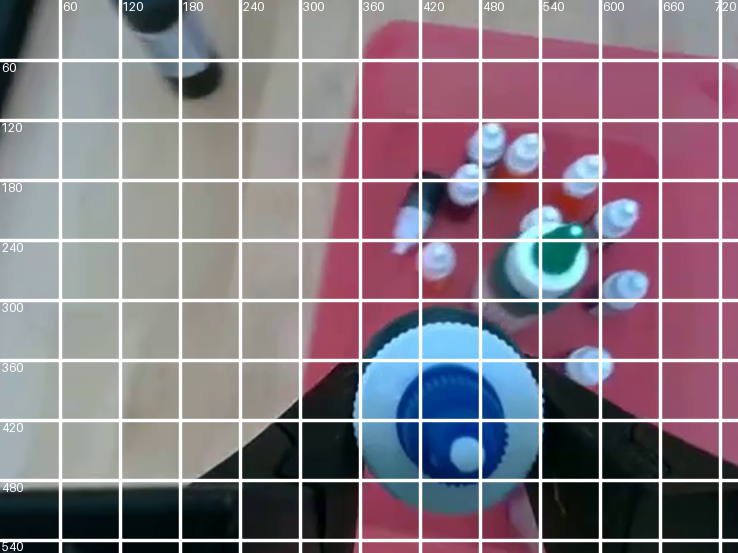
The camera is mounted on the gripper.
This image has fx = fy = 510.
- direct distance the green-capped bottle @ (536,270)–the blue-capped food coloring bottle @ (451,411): 12.8 cm.
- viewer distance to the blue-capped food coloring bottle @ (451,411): 6.5 cm.
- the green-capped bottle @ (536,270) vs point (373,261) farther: Point (373,261).
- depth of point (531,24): 31.4 cm.
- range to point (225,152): 30.3 cm.
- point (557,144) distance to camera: 29.4 cm.
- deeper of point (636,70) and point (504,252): Point (636,70).
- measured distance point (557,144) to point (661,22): 10.9 cm.
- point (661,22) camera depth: 31.0 cm.
